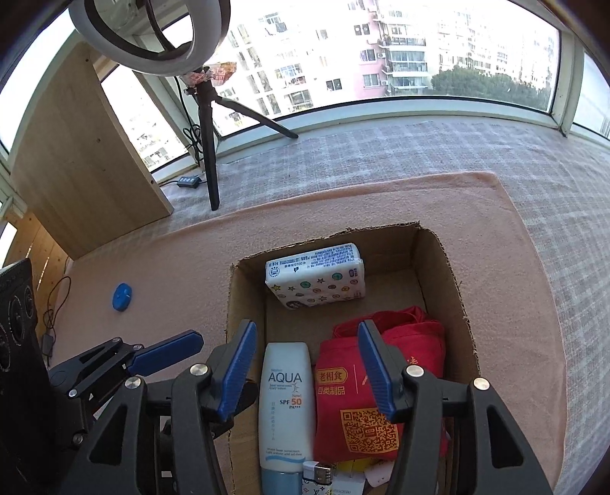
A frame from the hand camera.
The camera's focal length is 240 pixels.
Want the cardboard box at (410,270) closer to the image centre? Push it from which side, right or left? Answer: Right
With the camera held level facing north, which way from centre lies the cardboard box at (410,270), west or east? Answer: East
